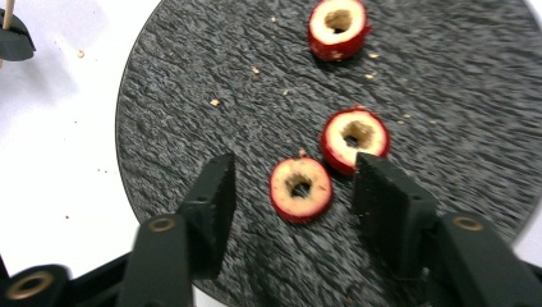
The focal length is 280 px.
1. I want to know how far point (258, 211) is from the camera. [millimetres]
Maybe 138 mm.
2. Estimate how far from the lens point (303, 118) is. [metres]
Roughly 0.147 m from the viewpoint.
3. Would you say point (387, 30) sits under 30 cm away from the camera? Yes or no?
yes
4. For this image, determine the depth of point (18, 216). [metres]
The camera is 0.178 m from point (18, 216).
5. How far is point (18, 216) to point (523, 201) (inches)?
The distance is about 10.7 in.
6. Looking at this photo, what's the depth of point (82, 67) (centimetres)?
Close to 19.4 cm.
